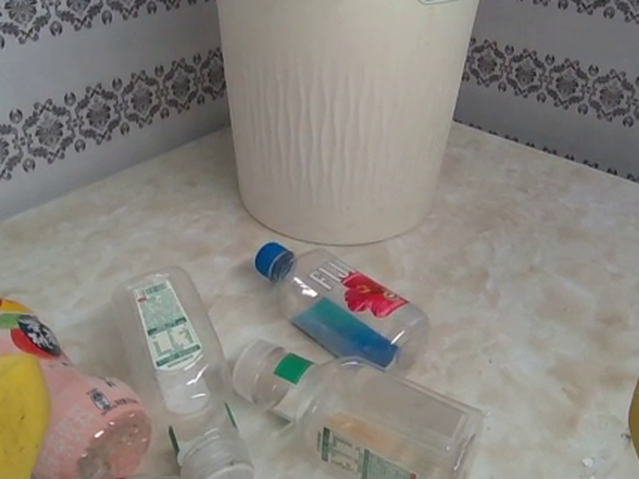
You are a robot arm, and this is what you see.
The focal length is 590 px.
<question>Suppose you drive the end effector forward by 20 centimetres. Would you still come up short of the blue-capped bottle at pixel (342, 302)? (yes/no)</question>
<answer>yes</answer>
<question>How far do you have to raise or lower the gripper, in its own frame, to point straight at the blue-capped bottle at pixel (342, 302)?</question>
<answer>down 20.5 centimetres</answer>
